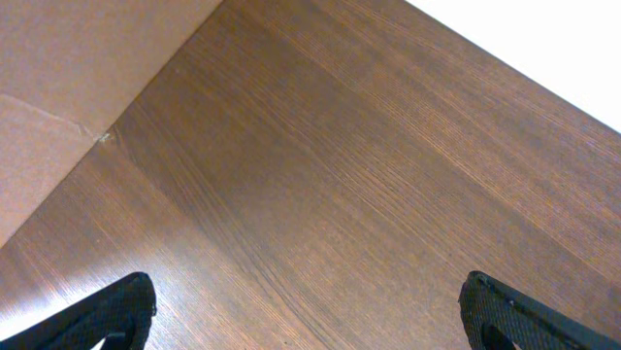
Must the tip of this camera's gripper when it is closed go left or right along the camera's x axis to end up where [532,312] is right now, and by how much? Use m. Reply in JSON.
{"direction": "right", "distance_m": 0.049}

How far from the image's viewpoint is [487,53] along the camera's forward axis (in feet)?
1.35

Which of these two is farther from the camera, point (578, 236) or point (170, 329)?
point (170, 329)

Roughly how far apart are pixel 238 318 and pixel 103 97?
0.35 meters

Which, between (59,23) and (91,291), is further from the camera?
(91,291)

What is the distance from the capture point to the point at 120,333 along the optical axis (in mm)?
81

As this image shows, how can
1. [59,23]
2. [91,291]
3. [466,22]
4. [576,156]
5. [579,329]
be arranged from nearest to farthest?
[579,329] < [59,23] < [576,156] < [466,22] < [91,291]

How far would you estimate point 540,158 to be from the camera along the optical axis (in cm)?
37.8

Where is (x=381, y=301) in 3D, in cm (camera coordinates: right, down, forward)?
(8.3, 15.0, 37.4)

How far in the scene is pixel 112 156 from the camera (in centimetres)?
46.7

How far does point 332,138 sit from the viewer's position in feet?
1.38

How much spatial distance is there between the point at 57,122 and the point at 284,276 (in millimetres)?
357

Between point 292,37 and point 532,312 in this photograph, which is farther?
point 292,37

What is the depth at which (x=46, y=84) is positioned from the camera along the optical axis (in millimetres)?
366

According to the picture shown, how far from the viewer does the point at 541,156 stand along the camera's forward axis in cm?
37.8

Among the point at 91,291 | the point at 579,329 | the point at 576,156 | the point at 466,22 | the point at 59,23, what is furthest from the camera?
the point at 91,291

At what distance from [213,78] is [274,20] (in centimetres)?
12.4

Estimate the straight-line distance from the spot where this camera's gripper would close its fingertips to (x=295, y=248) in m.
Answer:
0.31

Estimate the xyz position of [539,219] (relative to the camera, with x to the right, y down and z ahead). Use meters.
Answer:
(0.268, 0.051, 0.366)

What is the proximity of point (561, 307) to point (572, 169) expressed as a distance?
0.16m

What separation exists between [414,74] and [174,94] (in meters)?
0.35

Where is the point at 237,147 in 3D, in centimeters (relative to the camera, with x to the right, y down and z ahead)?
(-10.4, -4.0, 44.0)

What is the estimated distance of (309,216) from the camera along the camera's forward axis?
1.334 feet

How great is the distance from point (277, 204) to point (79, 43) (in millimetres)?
304

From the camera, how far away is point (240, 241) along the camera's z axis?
414mm

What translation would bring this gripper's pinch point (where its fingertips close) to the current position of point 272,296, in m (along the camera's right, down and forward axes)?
(-0.049, 0.117, 0.299)

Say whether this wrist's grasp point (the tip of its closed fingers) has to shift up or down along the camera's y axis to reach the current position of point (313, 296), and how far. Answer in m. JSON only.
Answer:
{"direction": "down", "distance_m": 0.114}
